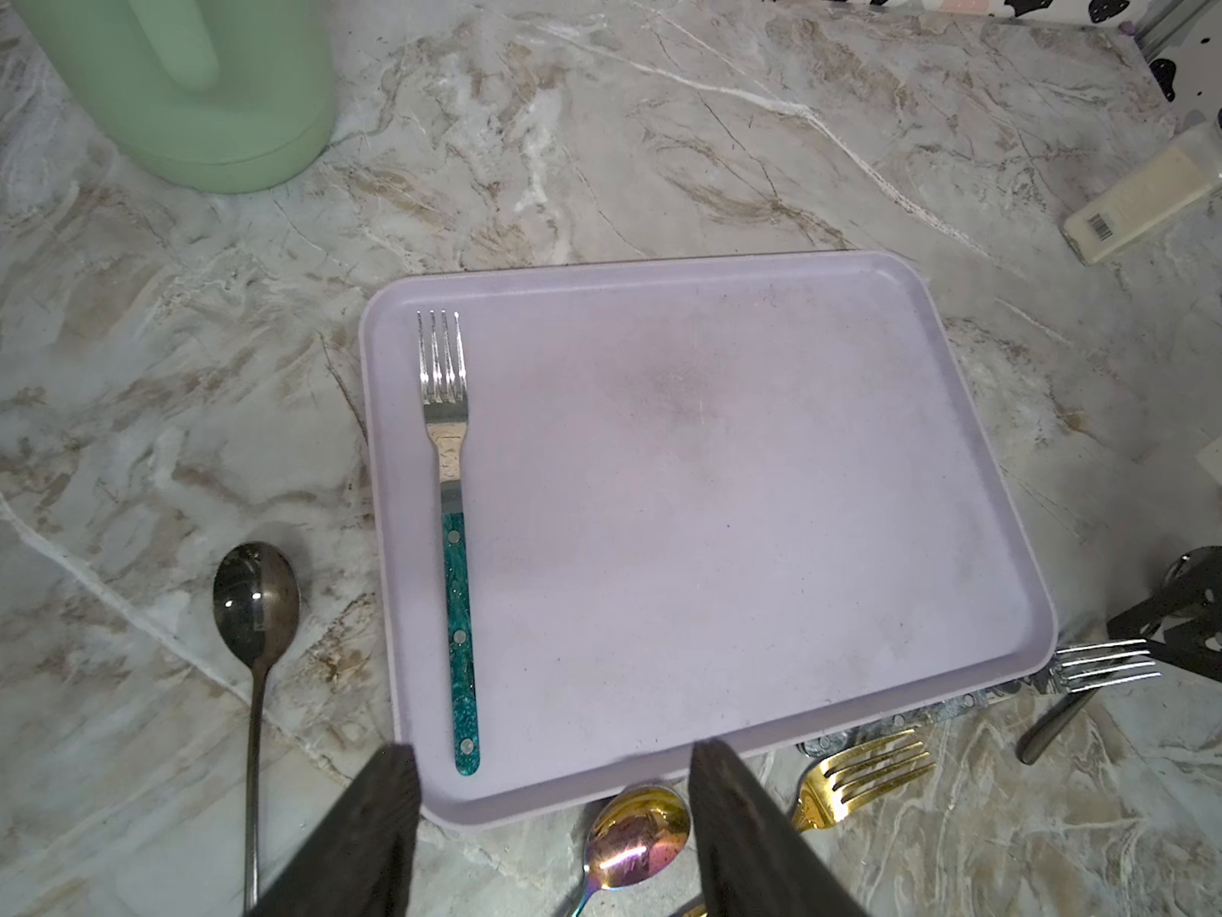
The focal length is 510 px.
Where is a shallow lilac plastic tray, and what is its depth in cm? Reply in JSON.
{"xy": [748, 555], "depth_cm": 29.1}
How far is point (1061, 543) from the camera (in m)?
0.34
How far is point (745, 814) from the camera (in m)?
0.07
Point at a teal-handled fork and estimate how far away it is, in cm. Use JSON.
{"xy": [443, 358], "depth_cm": 28.9}
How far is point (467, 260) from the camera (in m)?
0.31
